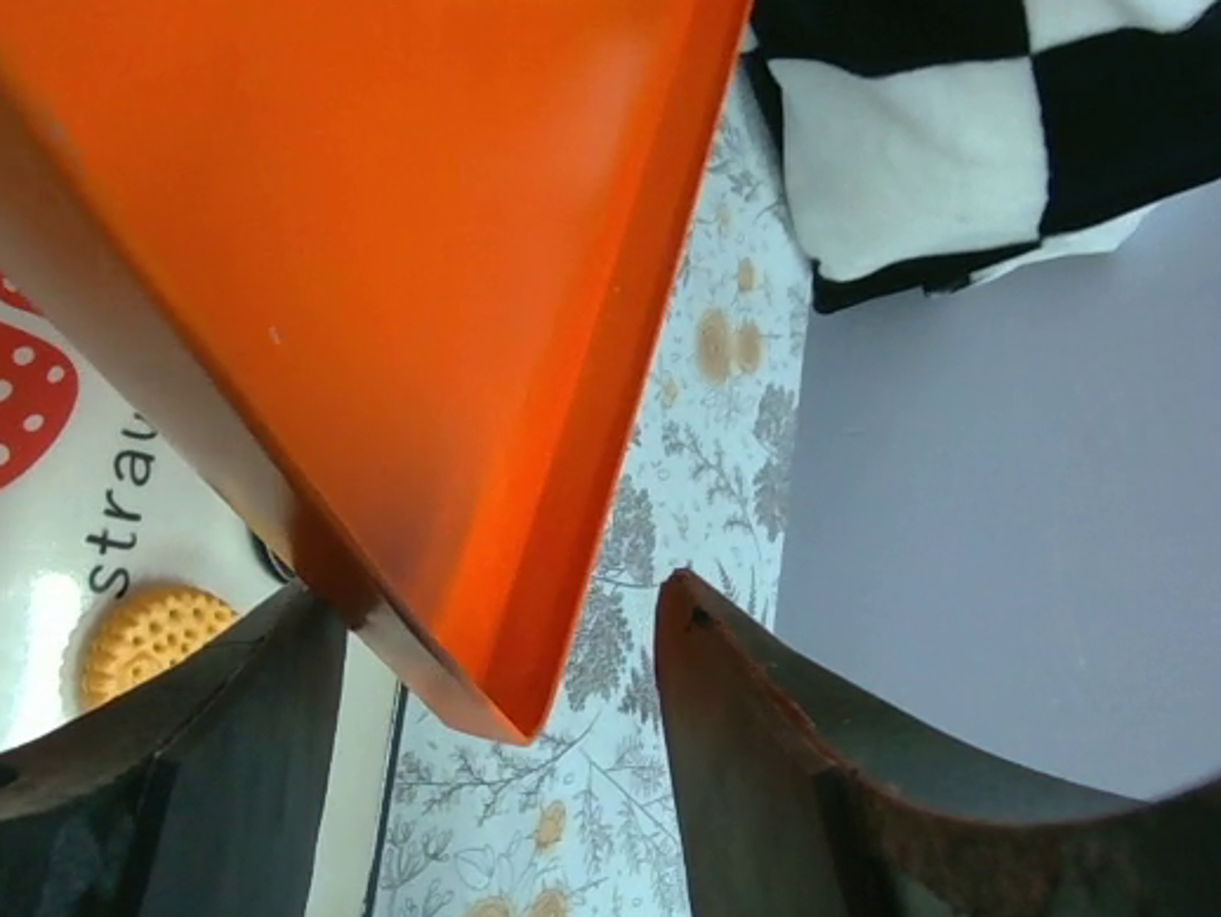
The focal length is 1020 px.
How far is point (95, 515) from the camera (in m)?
0.259
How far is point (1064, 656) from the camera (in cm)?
56.4
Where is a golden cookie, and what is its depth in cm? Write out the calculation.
Location: (149, 637)
Opposite edges: (81, 668), (216, 595)
Span in pixels = sqrt((216 - 81)**2 + (668 - 595)**2) = 153 px
Physical span ~ 3.8 cm
Distance from the camera = focal length * physical span / span in pixels = 1020 * 3.8 / 153 = 25.3 cm
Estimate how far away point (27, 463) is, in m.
0.245
